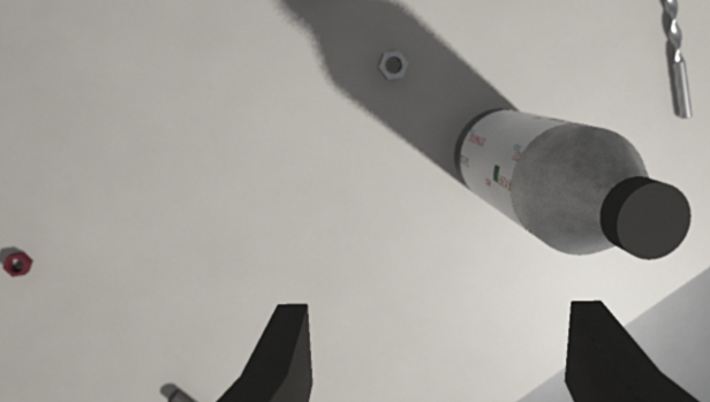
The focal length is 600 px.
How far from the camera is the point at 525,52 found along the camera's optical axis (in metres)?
0.376

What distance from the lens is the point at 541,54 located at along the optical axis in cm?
37.7

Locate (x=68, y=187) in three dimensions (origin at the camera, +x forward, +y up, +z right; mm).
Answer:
(367, 8, -170)

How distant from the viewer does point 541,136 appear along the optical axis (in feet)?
0.910

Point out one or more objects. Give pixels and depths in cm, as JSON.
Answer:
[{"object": "bottle", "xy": [571, 184], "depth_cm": 24.7}, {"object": "nut", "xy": [399, 71], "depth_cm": 36.2}]

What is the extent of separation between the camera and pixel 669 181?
0.406 meters

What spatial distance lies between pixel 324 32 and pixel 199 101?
85mm

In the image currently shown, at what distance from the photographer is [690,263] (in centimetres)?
42.1

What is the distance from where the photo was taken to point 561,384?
1335 millimetres

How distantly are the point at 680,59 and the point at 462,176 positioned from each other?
165mm

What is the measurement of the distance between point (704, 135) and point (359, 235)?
248 mm

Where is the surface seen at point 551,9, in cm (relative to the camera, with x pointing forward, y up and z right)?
(37.2, 12.1, 12.5)

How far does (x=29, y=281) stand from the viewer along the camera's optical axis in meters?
0.377

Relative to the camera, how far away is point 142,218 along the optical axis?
375 mm

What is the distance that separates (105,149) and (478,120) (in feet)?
0.740
